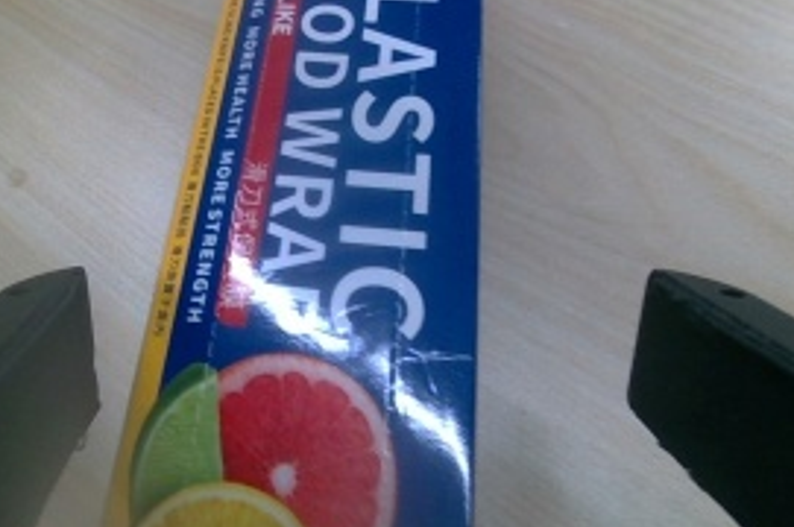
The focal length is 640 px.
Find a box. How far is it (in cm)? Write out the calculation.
Position in the image: (329, 270)
Endpoints: (165, 254), (475, 262)
Span in the image = √((475 − 165)² + (262 − 254)²) = 310 px
True span ≈ 4.9 cm
Depth = focal length × true span ÷ span in the image = 640 × 4.9 ÷ 310 = 10.1 cm
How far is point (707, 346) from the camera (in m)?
0.080
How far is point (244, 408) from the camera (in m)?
0.090
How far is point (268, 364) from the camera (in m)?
0.093
